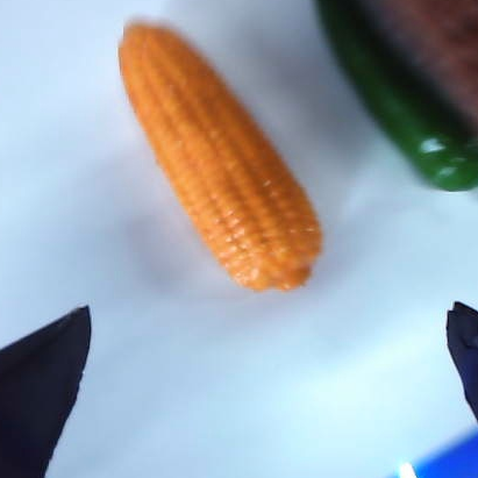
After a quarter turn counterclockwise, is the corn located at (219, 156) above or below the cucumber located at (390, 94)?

below

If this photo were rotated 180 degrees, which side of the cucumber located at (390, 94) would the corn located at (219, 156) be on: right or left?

right

